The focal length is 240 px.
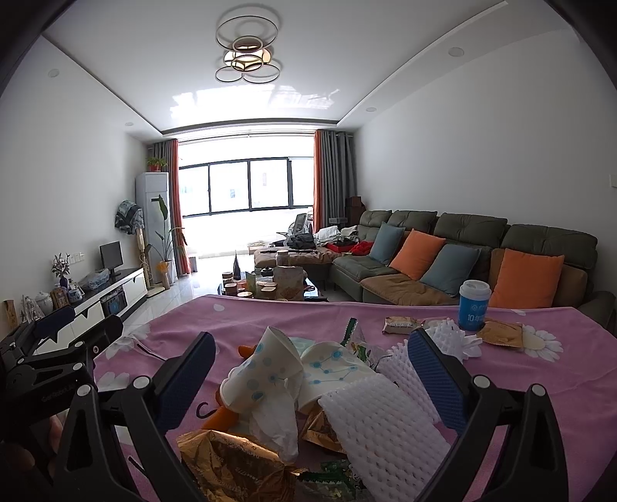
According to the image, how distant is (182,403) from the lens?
2.69 inches

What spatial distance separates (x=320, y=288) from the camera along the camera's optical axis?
2474 millimetres

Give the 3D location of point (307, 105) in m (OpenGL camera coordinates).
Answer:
(-0.039, 2.069, -2.529)

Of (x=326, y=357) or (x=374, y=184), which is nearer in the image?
(x=326, y=357)

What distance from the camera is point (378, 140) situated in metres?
2.774

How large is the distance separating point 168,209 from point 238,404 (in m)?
3.480

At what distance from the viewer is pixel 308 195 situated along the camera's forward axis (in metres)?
4.770

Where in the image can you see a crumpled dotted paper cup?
(262,371)

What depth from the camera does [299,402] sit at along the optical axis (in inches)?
7.02

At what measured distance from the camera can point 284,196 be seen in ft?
15.477

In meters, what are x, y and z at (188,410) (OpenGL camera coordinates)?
(-0.122, -0.143, -0.181)

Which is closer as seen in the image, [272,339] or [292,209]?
[272,339]

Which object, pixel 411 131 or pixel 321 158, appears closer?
pixel 411 131

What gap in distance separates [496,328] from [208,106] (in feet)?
10.373

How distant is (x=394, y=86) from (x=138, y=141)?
11.478ft

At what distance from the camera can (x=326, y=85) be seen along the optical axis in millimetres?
2007

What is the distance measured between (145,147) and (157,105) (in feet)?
4.365

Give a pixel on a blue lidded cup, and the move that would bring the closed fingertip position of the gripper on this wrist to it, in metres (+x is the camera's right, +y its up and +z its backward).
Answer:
(473, 305), offset (0.244, -0.021, -0.164)

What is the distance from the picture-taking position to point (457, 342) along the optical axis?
19.4cm
